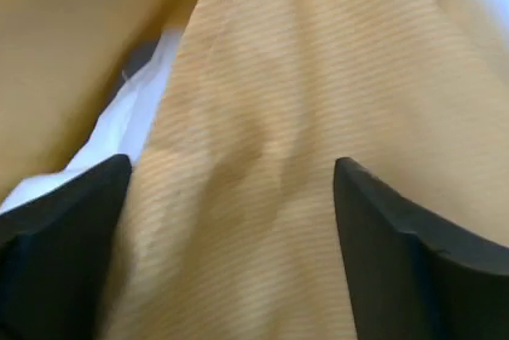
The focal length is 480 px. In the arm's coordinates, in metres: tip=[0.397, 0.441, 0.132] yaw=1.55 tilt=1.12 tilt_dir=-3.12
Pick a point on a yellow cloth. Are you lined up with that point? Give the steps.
Yellow cloth: at (336, 42)
Where the gripper would land if lowered vertically: (230, 167)
Error right in the picture ≈ 0.035 m
Error up in the picture ≈ 0.042 m
Picture right, in the arm's axes = (cos(yaw), sin(yaw)) = (cos(1.55), sin(1.55)) = (0.021, 1.000)
Picture up, in the arm's axes = (-sin(yaw), cos(yaw)) = (-1.000, 0.021)
Move = error right × picture right + error up × picture up = 0.035 × (0.021, 1.000) + 0.042 × (-1.000, 0.021) = (-0.041, 0.036) m
Target = tip + move = (0.397, 0.441) + (-0.041, 0.036) = (0.356, 0.477) m
Distance to move = √((-0.041)² + 0.036²) = 0.055 m
Lined up (within 0.02 m)? 0.055 ≥ 0.02, so no
